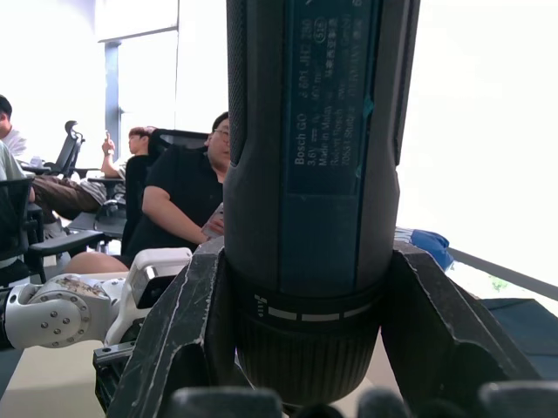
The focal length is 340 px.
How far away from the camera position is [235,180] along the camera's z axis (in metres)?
0.068

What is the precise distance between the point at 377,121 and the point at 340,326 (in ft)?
0.137

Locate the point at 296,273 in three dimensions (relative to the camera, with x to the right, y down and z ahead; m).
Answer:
(0.003, 0.013, 0.067)

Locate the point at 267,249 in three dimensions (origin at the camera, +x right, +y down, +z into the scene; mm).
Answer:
(-2, 8, 67)

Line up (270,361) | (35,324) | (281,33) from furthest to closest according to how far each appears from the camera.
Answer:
(35,324) > (270,361) > (281,33)

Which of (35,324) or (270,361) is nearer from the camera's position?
(270,361)

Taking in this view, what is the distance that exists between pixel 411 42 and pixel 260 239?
0.045 meters

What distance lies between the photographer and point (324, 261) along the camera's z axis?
0.216 feet

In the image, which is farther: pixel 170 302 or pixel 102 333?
pixel 102 333

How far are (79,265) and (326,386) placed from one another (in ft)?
2.938

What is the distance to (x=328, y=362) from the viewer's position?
3.00 inches

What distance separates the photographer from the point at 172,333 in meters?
0.058

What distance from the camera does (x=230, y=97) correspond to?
0.067 metres

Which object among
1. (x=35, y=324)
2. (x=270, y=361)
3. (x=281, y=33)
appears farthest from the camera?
(x=35, y=324)

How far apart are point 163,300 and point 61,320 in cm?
30.1

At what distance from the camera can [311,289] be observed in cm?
6.8

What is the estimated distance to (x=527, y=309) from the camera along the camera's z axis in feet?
1.906

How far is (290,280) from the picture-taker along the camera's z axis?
0.221 feet

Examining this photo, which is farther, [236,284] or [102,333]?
[102,333]

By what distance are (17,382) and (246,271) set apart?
43.6 centimetres

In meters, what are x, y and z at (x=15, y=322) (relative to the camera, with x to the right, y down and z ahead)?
(-0.222, 0.098, 0.287)

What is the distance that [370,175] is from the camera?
0.207ft

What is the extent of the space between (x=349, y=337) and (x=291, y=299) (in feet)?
0.055
